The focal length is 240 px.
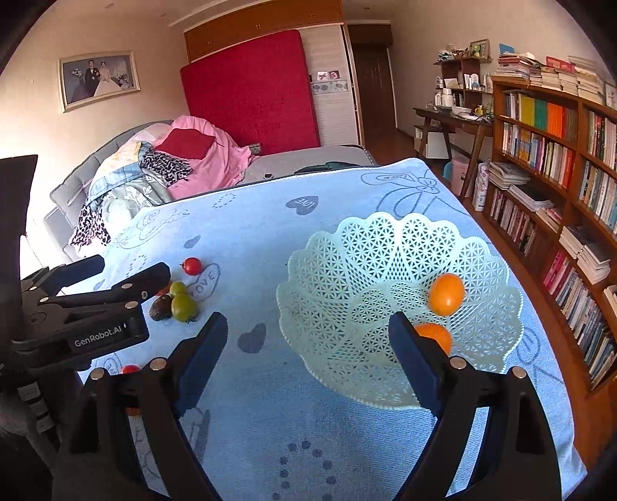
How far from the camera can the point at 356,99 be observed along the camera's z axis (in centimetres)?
281.1

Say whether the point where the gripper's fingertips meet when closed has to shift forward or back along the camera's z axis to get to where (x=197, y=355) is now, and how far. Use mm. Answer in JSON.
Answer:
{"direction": "back", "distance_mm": 49}

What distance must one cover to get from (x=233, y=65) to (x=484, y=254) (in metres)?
3.494

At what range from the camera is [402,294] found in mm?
233

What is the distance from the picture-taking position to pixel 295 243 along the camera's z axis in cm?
34.7

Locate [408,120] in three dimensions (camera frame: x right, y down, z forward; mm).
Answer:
(1928, -2471, 3622)

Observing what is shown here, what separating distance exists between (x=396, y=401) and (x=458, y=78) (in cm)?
285.6

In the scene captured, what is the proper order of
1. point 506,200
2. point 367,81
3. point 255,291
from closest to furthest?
point 255,291 → point 506,200 → point 367,81

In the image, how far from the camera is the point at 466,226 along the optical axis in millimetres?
308

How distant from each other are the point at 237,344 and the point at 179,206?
0.464 metres

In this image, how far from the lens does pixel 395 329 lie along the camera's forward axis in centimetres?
10.6

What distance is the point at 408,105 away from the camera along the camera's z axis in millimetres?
3463

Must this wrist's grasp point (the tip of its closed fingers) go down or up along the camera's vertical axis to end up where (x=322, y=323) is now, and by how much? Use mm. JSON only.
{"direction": "down", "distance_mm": 28}

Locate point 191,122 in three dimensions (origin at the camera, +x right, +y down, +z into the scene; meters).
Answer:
(-1.090, -1.241, 1.823)

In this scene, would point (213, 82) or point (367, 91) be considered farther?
point (367, 91)

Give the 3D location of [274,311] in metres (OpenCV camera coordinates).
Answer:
(-0.035, 0.065, 0.260)

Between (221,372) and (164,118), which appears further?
(164,118)

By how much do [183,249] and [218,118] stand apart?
10.476 ft

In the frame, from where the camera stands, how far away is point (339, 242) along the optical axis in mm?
260

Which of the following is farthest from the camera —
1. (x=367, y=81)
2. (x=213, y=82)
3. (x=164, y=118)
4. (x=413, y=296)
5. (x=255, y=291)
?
(x=367, y=81)

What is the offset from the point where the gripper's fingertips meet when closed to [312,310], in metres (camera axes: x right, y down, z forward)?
(0.006, 0.017, 0.084)

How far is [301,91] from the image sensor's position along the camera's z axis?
251.7cm

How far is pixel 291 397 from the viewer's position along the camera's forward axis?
180 millimetres

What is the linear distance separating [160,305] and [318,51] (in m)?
3.530

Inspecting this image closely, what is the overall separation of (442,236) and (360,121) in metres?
3.425

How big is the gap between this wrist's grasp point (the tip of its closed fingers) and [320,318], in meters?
0.087

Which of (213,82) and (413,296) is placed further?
(213,82)
